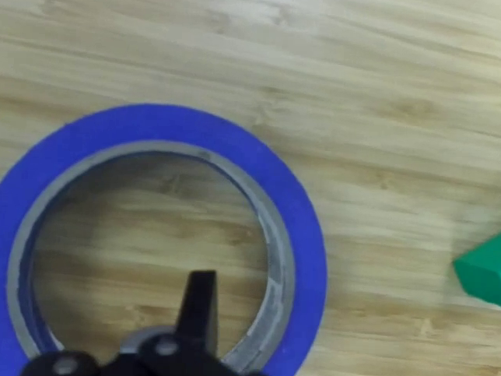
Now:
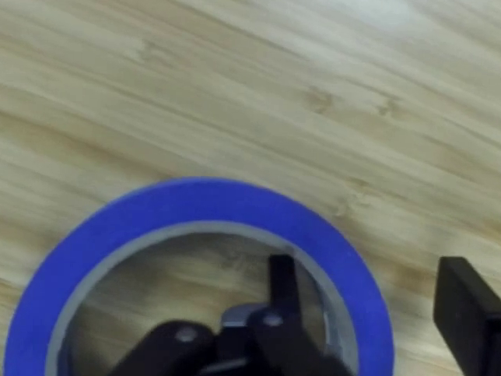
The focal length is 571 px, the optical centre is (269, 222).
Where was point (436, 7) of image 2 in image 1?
out of view
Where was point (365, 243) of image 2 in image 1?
[287, 144]
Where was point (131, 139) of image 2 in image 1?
[50, 88]
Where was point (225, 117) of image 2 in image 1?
[132, 52]
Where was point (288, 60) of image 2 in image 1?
out of view
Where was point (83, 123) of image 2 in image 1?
[2, 81]
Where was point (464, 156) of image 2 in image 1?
[359, 49]
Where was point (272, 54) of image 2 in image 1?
out of view
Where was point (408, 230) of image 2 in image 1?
[323, 126]
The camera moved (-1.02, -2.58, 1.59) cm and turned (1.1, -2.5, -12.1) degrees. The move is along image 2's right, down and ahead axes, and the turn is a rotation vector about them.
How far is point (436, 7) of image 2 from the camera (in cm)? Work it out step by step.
Same point in image 1: out of view, so can't triangulate
Estimated depth ≈ 16.7 cm
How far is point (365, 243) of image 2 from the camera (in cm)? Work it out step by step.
Same point in image 1: (287, 144)
Lens distortion: small
With the camera's turn undone = (287, 144) rotated by (-1.1, 2.5, 12.1) degrees = (327, 163)
Disparity in y = 163 - 243 = -80 px
Pixels from centre = 163 - 222 = -59 px
Depth = (focal length * move down - pixels from centre * move ahead) / disparity = (571 * (-2.58) - (-59) * 1.59) / (-80) = (-1473.18 - (-93.81)) / (-80) = -1379.37 / (-80) = 17.2 cm
